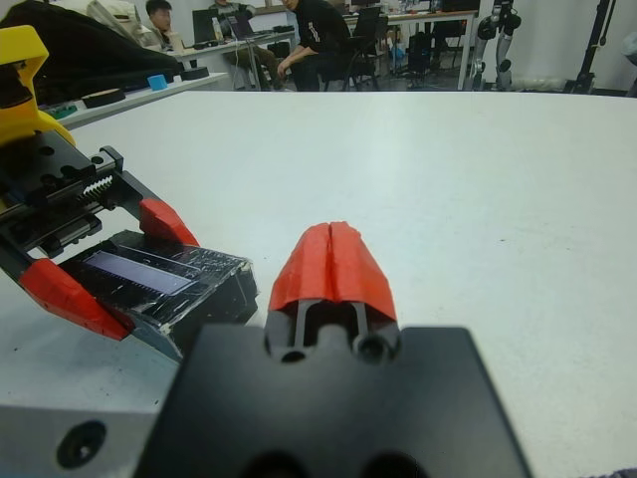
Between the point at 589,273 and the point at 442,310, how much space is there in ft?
0.298

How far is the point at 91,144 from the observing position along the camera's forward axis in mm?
544

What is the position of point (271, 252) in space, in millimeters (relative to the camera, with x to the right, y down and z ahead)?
(-43, -4, 224)

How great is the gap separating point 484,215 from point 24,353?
32.0 centimetres

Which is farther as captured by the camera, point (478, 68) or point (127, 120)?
point (478, 68)

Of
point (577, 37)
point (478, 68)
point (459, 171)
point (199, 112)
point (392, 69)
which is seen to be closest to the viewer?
point (459, 171)

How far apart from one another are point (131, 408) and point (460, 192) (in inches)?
10.70

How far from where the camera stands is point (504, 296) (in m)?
0.164

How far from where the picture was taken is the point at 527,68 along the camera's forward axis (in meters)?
2.544

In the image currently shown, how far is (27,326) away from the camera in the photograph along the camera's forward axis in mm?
192

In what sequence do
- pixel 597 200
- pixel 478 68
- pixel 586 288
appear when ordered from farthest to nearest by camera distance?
pixel 478 68 > pixel 597 200 > pixel 586 288

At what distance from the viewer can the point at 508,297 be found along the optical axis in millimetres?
164

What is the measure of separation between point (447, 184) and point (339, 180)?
0.104 metres

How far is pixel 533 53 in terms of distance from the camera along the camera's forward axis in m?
2.458

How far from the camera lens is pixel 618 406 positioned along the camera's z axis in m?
0.114

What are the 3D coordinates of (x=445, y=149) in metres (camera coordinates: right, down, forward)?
(0.133, -0.122, 0.336)

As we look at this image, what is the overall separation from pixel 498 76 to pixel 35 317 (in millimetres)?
3268

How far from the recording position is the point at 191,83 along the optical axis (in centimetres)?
99.5

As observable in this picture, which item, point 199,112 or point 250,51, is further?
point 250,51

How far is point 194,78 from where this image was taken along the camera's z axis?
107.8cm

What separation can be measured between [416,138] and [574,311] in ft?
0.931

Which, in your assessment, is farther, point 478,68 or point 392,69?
point 392,69

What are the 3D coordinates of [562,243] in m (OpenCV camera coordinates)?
(0.153, -0.009, 0.192)
